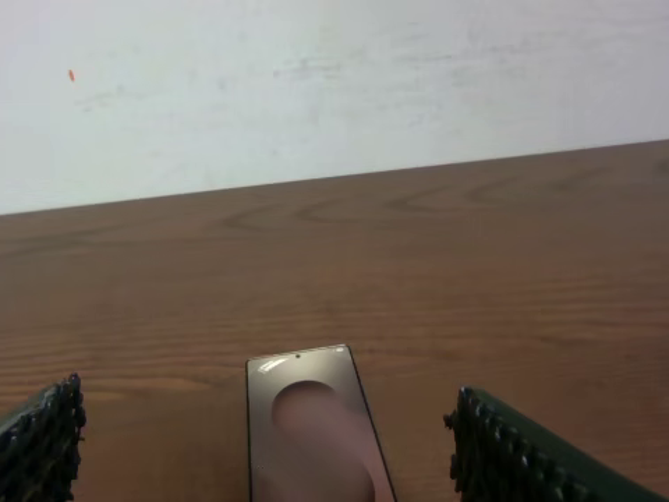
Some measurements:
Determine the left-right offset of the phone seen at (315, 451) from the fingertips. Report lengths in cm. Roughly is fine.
Approximately 2 centimeters right.

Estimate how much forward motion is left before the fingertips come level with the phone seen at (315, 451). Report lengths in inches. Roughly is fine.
It's 5 inches.

